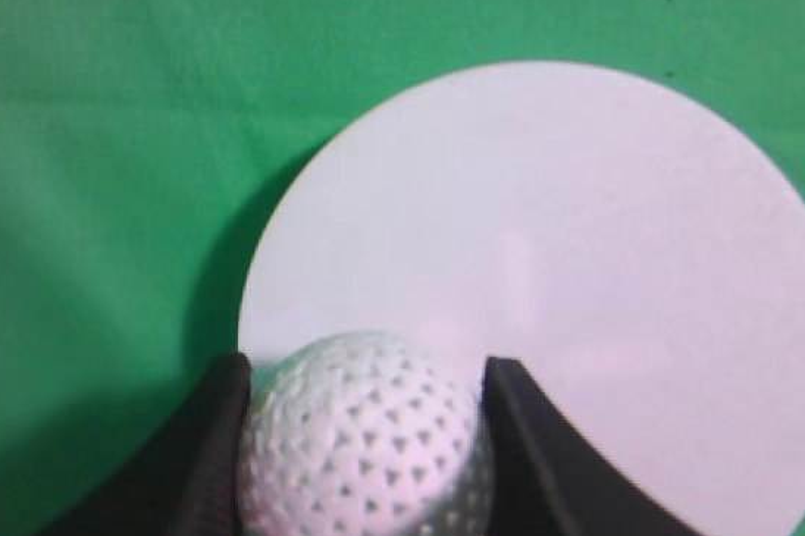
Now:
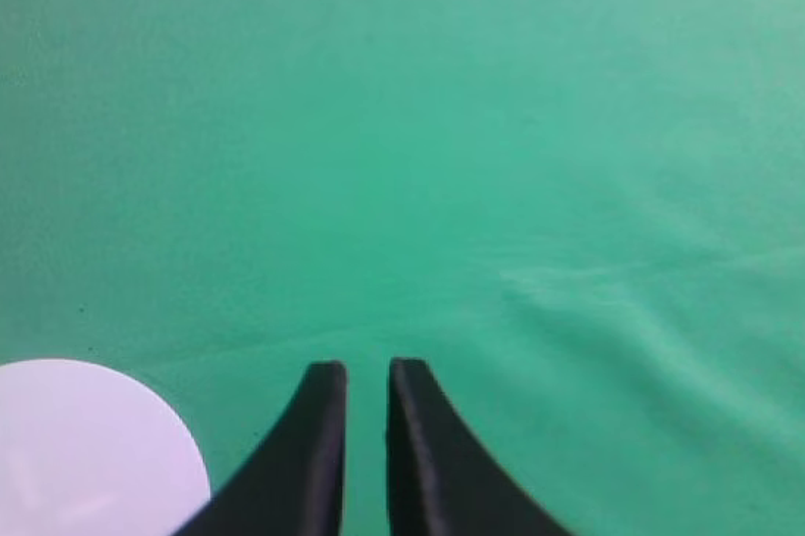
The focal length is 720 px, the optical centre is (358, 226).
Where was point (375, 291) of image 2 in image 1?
out of view
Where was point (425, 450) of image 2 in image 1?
on the gripper
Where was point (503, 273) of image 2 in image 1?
out of view
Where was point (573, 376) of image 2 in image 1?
out of view
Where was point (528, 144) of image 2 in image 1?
out of view
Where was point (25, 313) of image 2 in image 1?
out of view
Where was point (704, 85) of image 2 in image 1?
out of view
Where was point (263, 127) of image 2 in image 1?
out of view
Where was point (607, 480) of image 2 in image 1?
out of view
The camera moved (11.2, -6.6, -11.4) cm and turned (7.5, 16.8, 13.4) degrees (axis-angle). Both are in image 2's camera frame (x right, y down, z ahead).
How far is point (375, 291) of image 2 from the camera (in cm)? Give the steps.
Same point in image 1: out of view, so can't triangulate
Estimated depth: about 27.8 cm
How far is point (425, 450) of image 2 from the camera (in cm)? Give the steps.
Same point in image 1: it moves with the camera, so can't triangulate
Estimated depth: about 8.9 cm
